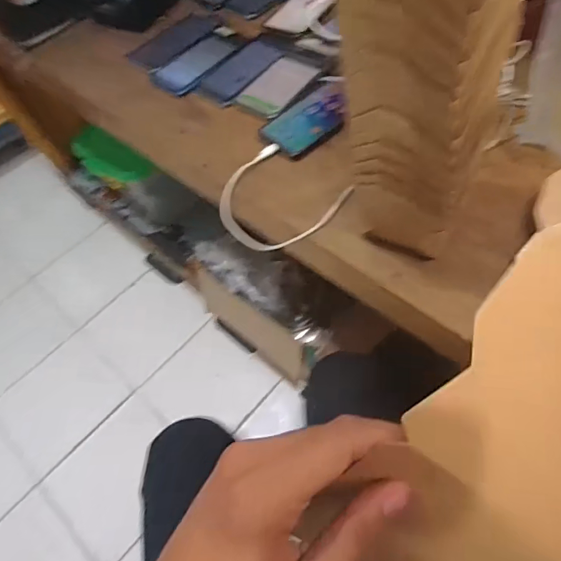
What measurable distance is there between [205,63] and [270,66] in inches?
4.11

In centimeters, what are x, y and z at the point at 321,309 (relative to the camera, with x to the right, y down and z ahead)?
(9.2, 5.7, 89.3)

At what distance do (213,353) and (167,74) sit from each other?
894 millimetres

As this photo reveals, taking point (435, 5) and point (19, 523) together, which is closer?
point (435, 5)

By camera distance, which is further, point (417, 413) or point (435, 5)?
point (435, 5)

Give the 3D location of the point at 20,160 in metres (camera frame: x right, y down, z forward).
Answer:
(-1.017, -0.491, 1.899)

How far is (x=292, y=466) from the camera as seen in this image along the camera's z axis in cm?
17.8

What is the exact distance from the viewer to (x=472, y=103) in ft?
0.944

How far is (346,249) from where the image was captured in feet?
1.542

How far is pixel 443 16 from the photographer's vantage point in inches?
9.03

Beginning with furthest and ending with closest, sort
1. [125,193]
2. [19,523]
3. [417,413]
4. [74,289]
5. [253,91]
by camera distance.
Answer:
[74,289] → [125,193] → [19,523] → [253,91] → [417,413]

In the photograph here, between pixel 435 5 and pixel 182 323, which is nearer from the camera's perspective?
pixel 435 5

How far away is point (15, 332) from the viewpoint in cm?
157.9

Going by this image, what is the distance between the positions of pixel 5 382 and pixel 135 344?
49.2 cm

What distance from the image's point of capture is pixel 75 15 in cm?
84.6

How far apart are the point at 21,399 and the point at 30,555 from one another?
1.233 ft

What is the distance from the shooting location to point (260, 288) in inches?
35.83

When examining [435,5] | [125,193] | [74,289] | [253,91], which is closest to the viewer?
[435,5]

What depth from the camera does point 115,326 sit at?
4.633 feet

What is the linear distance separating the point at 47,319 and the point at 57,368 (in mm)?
365

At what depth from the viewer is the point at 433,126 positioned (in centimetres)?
29.3

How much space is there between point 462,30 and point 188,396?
129.4 cm

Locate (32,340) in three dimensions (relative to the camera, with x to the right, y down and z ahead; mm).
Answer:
(-802, 192, 1606)
